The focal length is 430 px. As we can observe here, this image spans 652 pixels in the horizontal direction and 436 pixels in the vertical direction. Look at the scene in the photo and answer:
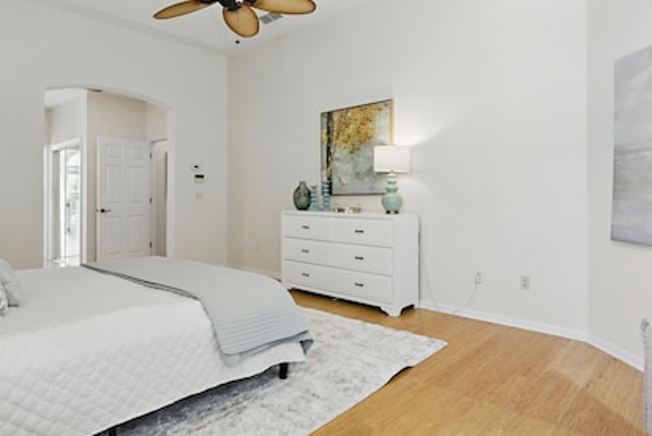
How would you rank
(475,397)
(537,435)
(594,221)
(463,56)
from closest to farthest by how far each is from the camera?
(537,435), (475,397), (594,221), (463,56)

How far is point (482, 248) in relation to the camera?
12.4 ft

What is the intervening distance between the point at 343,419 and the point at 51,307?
1490 millimetres

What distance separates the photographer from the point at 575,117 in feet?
10.6

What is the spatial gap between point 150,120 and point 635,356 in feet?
22.2

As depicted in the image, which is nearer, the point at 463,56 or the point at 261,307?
the point at 261,307

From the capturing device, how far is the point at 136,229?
675 cm

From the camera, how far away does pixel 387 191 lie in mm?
4254

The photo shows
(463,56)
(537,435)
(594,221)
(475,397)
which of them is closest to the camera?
(537,435)

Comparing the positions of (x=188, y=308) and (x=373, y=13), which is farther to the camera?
(x=373, y=13)

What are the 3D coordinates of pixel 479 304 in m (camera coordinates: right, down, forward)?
(1.35, 0.75, 3.82)

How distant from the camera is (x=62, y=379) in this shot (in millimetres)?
1661

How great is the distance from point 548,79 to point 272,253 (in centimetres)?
373

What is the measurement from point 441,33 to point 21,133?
4.23 metres

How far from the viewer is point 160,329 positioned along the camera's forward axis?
6.40 feet

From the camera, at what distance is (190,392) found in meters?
2.06

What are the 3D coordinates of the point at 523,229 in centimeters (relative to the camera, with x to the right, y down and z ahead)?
(162, 9, 354)

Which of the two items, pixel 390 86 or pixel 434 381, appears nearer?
pixel 434 381

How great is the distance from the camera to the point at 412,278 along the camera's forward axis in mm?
4120

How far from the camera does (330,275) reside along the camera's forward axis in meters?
4.37

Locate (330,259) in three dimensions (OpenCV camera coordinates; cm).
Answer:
(5, 42, 436)

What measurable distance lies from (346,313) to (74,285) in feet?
7.41

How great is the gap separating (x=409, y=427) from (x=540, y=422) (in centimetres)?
64
